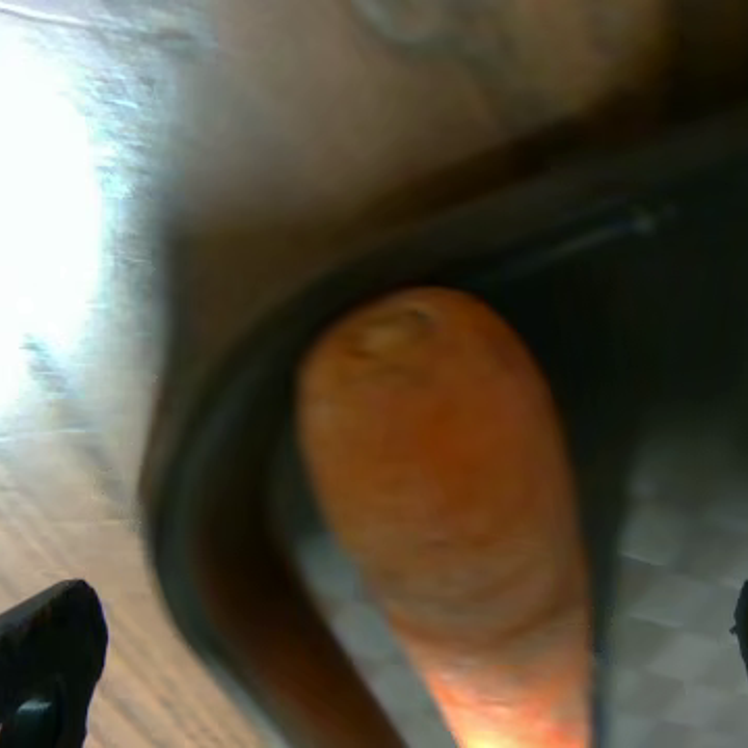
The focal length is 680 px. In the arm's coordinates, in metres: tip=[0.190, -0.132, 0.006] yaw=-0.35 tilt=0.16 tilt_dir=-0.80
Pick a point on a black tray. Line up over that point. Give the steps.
Black tray: pixel (697, 262)
Spot straight below the gripper: (403, 532)
Error right in the picture ≈ 0.039 m
Error up in the picture ≈ 0.044 m
Picture right, in the arm's axes = (cos(yaw), sin(yaw)) = (cos(-0.35), sin(-0.35)) = (0.939, -0.343)
Picture up, in the arm's axes = (-sin(yaw), cos(yaw)) = (0.343, 0.939)
Move = error right * picture right + error up * picture up = 0.039 * (0.939, -0.343) + 0.044 * (0.343, 0.939) = (0.052, 0.028) m
Target = tip + move = (0.190, -0.132) + (0.052, 0.028) = (0.242, -0.104) m
Length of the move = sqrt(0.052^2 + 0.028^2) = 0.059 m
Lined up to begin with (within 0.02 m)? 0.059 >= 0.02, so no
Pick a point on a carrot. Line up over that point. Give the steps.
Carrot: pixel (429, 429)
Spot straight below the gripper: (403, 532)
Error right in the picture ≈ 0.001 m
Error up in the picture ≈ 0.031 m
Picture right, in the arm's axes = (cos(yaw), sin(yaw)) = (cos(-0.35), sin(-0.35)) = (0.939, -0.343)
Picture up, in the arm's axes = (-sin(yaw), cos(yaw)) = (0.343, 0.939)
Move = error right * picture right + error up * picture up = 0.001 * (0.939, -0.343) + 0.031 * (0.343, 0.939) = (0.012, 0.029) m
Target = tip + move = (0.190, -0.132) + (0.012, 0.029) = (0.202, -0.103) m
Length of the move = sqrt(0.012^2 + 0.029^2) = 0.031 m
Lined up to begin with (within 0.02 m)? 0.031 >= 0.02, so no
